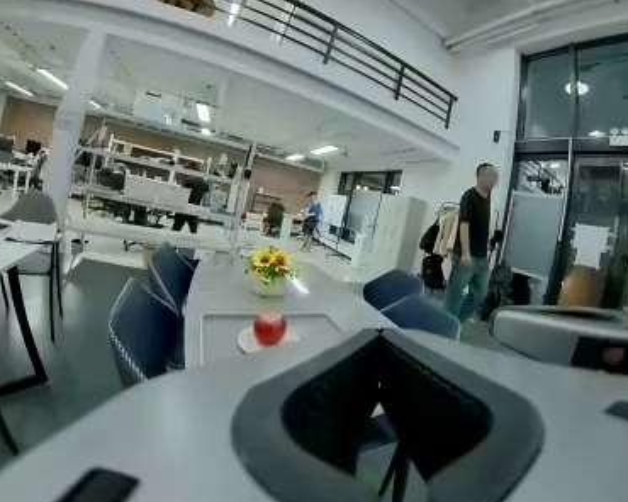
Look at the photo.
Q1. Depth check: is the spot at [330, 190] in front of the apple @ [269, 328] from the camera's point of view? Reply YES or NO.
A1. NO

